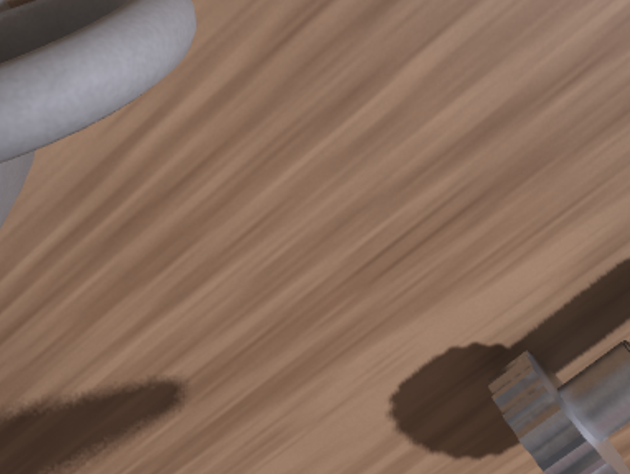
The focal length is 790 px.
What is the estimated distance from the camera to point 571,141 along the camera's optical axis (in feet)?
0.580

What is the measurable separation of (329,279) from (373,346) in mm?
23

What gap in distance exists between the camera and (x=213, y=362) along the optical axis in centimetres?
19.2

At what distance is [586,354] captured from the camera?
0.670 feet

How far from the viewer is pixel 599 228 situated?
0.616 ft

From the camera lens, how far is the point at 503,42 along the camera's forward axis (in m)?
0.165

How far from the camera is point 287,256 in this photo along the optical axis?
0.181 meters

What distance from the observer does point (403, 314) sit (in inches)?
7.56

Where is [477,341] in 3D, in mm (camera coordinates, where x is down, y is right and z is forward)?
(26, 41, 198)

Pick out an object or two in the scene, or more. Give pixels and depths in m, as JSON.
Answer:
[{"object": "bolt", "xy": [617, 390], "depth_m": 0.178}]

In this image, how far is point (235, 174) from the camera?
17.1cm

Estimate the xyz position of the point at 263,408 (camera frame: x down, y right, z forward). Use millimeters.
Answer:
(44, -13, 200)
